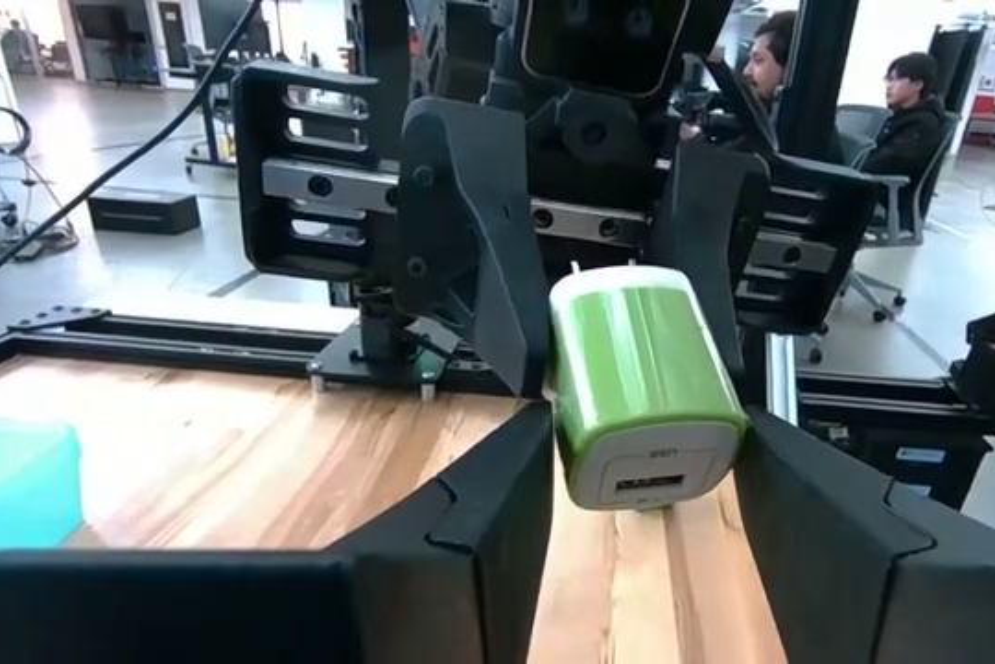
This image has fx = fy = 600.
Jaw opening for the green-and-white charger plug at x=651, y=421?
2.9 cm
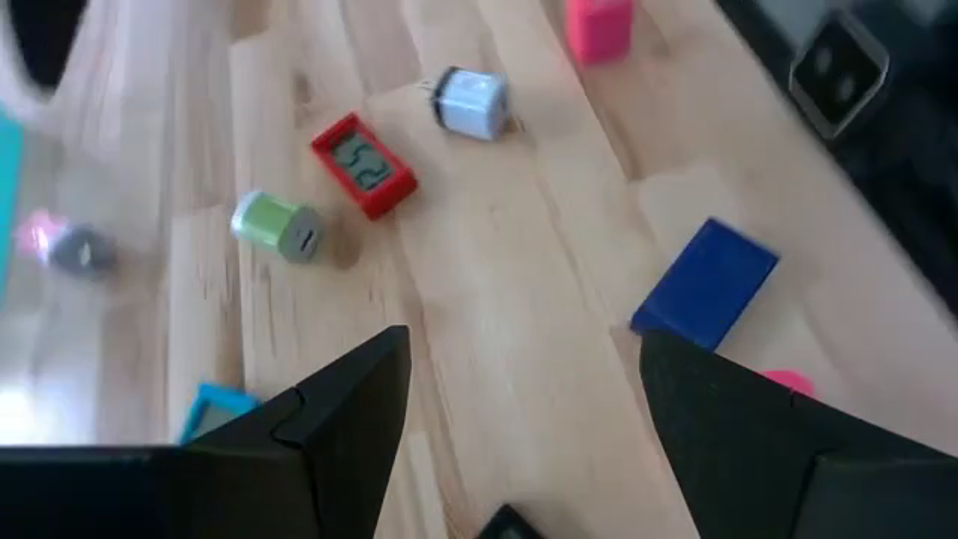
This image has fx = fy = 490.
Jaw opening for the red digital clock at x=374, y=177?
3.4 cm
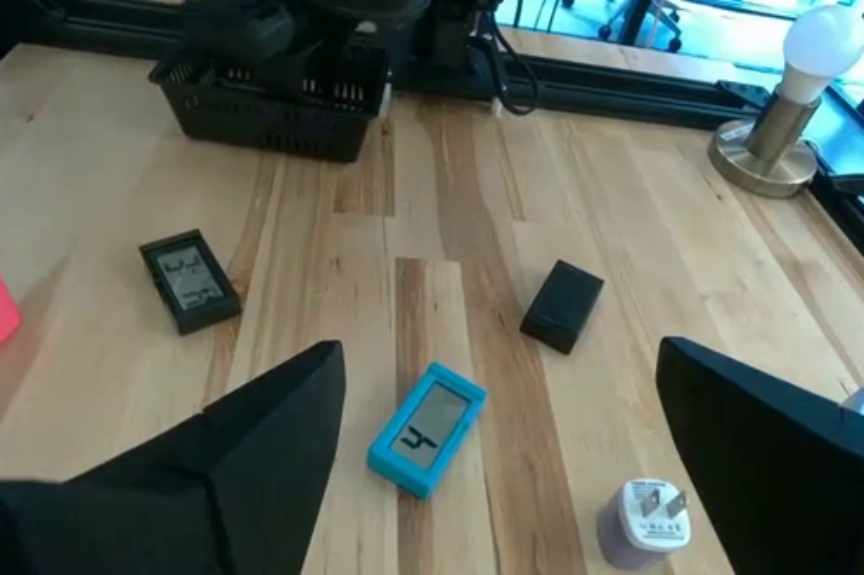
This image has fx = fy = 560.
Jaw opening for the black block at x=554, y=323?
3.4 cm
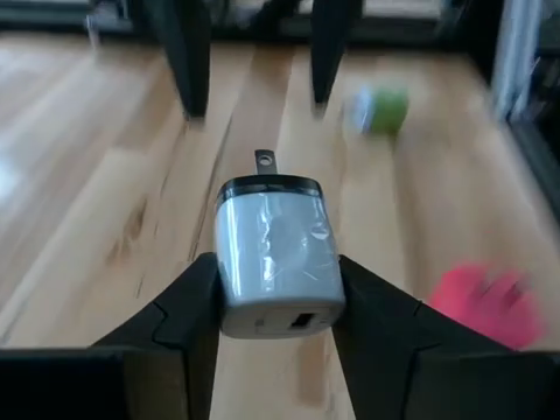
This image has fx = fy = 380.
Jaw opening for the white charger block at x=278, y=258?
2.8 cm
